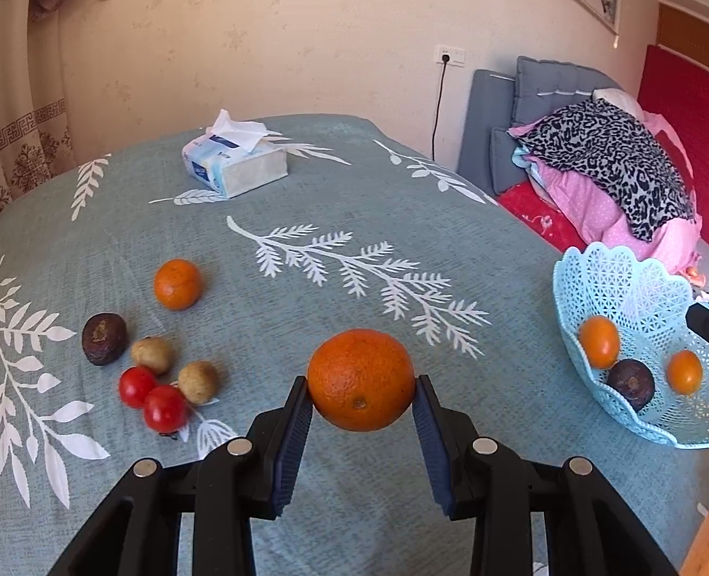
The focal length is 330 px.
- How far is pixel (223, 221) from me, looking through this camera (inches)? Format: JSON
- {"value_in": 12.4}
- Estimate the camera's range to pixel (397, 119). I need it in inches. Format: JSON
- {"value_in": 51.1}
- Depth of pixel (131, 235) from the viewer (inches)? Format: JSON
- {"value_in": 11.4}
- What's the straight distance from pixel (156, 297) over to pixel (223, 221) (inches)? Format: JSON
- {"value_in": 4.9}
- closest to cam between pixel (156, 297) and pixel (555, 483)? Format: JSON
- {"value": "pixel (555, 483)"}
